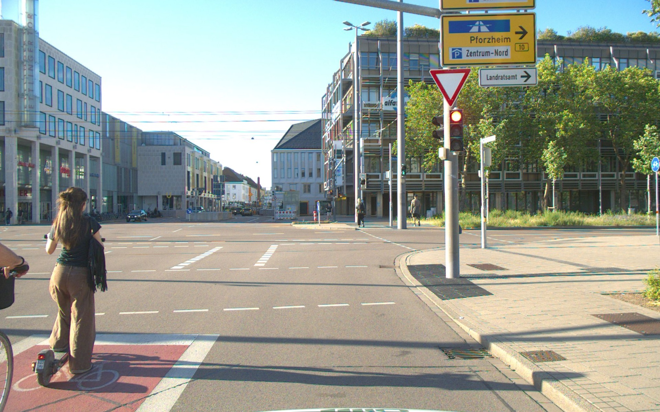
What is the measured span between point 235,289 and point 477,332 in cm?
471

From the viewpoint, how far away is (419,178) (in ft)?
218

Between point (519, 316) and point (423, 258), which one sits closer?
point (519, 316)

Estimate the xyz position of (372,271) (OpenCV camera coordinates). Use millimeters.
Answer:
(835, 1468, 12340)

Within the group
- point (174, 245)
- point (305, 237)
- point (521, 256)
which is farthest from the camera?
point (305, 237)

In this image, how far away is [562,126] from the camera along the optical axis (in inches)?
2131

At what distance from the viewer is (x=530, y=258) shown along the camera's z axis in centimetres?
1445

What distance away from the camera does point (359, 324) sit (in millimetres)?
6896

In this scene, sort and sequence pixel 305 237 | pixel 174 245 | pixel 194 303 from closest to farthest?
pixel 194 303
pixel 174 245
pixel 305 237

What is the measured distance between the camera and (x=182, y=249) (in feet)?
61.0

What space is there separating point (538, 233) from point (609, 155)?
50.8 metres

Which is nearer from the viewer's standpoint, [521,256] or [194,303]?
[194,303]

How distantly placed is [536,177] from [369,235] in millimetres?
50551

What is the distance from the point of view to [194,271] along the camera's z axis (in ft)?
40.4

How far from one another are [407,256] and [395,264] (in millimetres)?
1989

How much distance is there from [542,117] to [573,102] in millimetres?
7207

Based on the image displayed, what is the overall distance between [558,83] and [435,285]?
54.6 m

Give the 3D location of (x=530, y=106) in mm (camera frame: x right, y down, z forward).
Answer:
(21471, -10084, 61214)

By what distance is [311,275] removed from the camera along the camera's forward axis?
1170 cm

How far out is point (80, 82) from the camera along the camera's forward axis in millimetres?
78325

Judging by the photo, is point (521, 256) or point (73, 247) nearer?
point (73, 247)

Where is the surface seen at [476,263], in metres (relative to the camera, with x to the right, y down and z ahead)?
(3.52, 1.45, 13.85)

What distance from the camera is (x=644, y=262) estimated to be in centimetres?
1302
